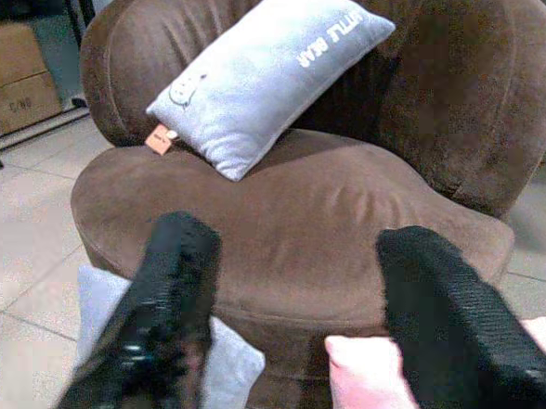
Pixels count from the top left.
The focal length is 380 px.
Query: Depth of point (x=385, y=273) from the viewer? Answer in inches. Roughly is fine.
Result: Point (x=385, y=273) has a depth from the camera of 4 in.
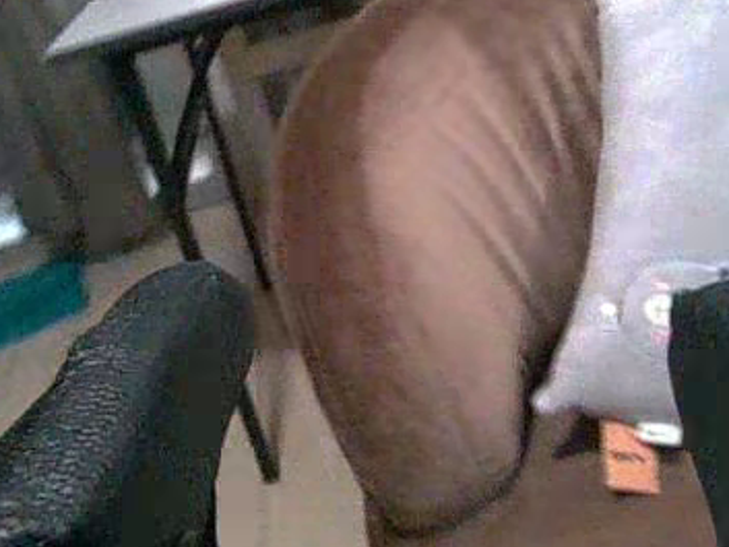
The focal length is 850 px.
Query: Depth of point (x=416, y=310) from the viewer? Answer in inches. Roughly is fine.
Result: Point (x=416, y=310) has a depth from the camera of 24 in.
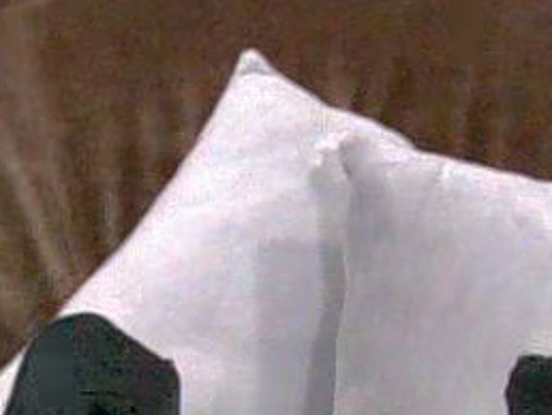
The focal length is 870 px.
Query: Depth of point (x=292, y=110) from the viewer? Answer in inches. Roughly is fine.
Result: Point (x=292, y=110) has a depth from the camera of 20 in.
